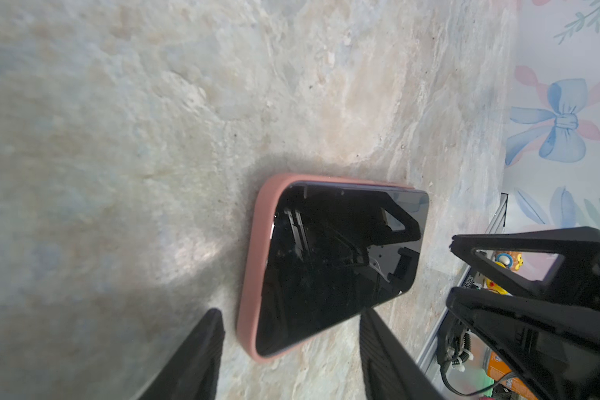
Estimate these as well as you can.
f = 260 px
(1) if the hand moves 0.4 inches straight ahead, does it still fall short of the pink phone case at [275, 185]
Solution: Yep
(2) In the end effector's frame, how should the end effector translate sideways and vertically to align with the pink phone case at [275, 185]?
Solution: 0.2 inches left, 1.5 inches up
